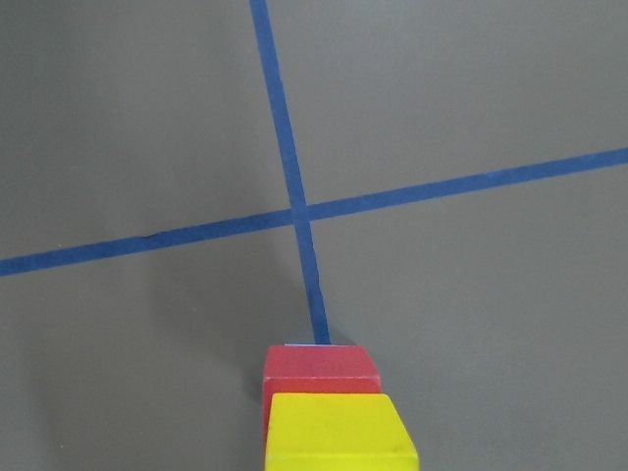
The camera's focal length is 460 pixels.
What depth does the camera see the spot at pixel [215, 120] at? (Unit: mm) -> 281
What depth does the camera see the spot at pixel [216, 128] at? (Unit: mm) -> 282
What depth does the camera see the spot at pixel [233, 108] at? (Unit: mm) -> 281
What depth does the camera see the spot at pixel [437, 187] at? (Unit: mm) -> 291
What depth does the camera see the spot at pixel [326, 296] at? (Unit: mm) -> 291
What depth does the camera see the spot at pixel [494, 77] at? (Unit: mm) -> 290
